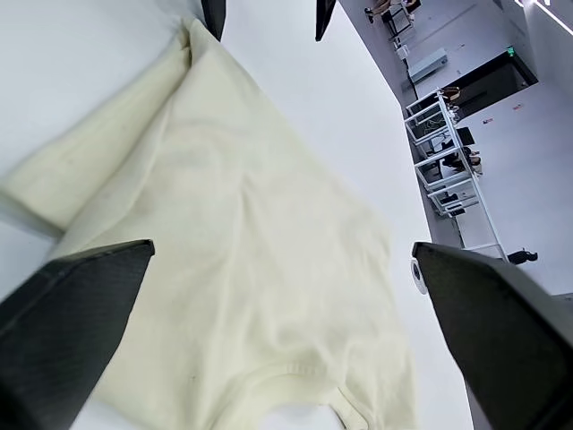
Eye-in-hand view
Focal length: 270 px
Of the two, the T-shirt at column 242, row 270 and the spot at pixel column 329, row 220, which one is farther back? That's the spot at pixel column 329, row 220.
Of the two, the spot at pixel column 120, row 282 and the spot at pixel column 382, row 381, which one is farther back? That's the spot at pixel column 382, row 381.
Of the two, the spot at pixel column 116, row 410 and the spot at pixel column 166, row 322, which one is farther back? That's the spot at pixel column 166, row 322.
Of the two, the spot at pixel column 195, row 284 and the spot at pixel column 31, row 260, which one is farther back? That's the spot at pixel column 195, row 284.
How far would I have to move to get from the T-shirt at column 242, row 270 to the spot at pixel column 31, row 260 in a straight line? Best guess: 4.0 inches.
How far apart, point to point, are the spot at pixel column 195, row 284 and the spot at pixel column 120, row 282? Around 2.8 inches, point to point.
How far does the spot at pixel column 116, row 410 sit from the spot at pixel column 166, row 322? My estimate is 1.5 inches.
